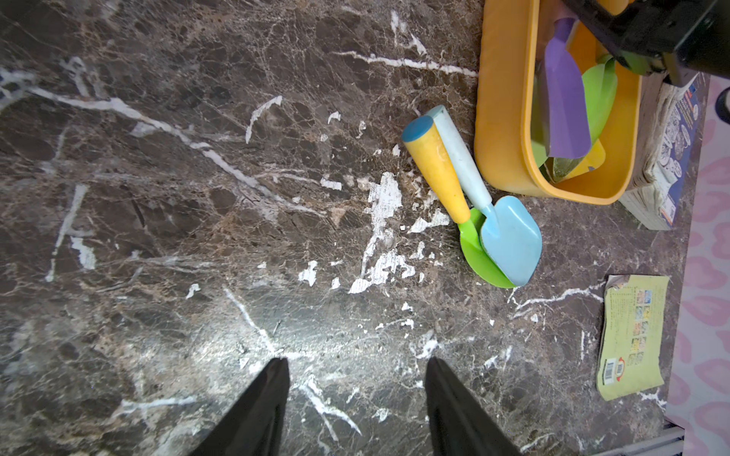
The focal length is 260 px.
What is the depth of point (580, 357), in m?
0.353
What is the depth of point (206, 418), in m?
0.181
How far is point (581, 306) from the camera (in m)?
0.348
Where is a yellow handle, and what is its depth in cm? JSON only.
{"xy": [427, 149], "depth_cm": 18.8}
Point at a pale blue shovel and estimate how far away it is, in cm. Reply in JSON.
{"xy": [510, 236], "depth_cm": 27.1}
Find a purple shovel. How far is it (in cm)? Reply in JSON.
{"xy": [566, 130], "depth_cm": 22.0}
